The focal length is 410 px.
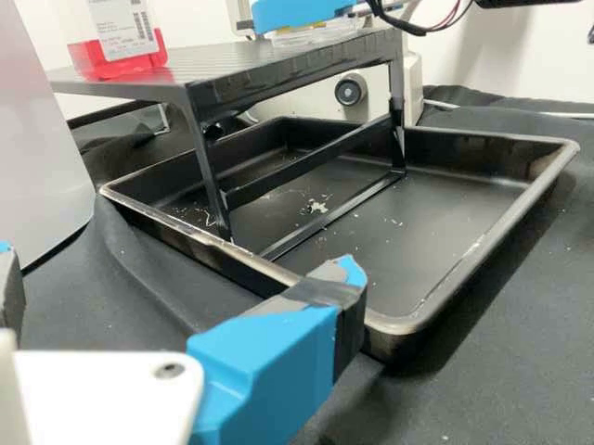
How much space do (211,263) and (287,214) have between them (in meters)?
0.113

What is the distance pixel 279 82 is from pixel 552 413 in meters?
0.258

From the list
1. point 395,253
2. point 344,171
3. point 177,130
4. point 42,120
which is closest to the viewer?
point 395,253

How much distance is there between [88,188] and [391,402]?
38.3 centimetres

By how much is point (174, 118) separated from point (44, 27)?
0.331 meters

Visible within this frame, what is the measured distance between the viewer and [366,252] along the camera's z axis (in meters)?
0.339

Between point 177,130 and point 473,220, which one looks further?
point 177,130

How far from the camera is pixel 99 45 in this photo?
36.7 centimetres

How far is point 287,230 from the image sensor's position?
0.392m

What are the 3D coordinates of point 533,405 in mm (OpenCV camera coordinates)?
(116, 88, 205)

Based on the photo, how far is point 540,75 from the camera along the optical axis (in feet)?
1.996

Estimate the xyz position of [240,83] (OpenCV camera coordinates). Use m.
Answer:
(-0.037, -0.095, 0.282)

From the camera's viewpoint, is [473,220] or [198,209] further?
[198,209]

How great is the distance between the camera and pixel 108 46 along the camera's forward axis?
366 millimetres

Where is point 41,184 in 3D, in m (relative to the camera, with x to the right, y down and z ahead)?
(-0.245, -0.038, 0.407)

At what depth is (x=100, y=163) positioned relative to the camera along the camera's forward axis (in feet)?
1.875

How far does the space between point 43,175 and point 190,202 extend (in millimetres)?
146

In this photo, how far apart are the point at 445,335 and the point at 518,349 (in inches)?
1.51

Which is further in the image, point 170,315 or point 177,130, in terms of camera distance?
point 177,130

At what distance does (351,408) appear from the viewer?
0.217m

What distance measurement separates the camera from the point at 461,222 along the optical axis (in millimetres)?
357

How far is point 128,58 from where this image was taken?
38.1 centimetres

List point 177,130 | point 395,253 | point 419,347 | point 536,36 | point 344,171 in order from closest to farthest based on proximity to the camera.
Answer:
point 419,347 → point 395,253 → point 344,171 → point 536,36 → point 177,130
